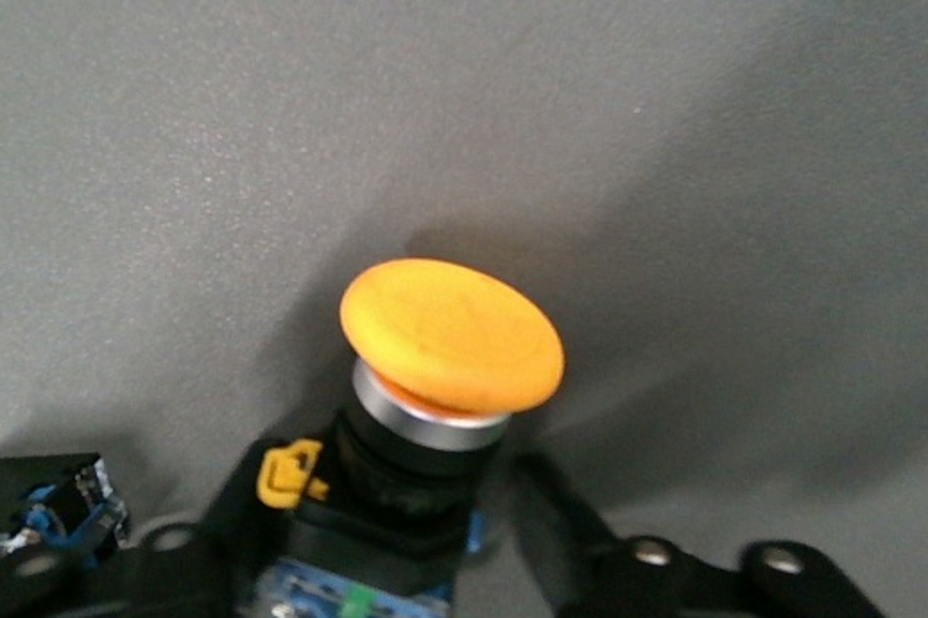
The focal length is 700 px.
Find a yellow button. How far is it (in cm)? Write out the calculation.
Position in the image: (446, 332)
Edge pixels: (342, 300), (561, 373)
Size in the image = sqrt((561 - 342)^2 + (373 - 300)^2) = 231 px
True size: about 3.7 cm
Depth = focal length * true size / size in the image = 700 * 3.7 / 231 = 11.2 cm
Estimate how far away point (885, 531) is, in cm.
14.2
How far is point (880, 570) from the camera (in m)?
0.14
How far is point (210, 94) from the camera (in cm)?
12.9
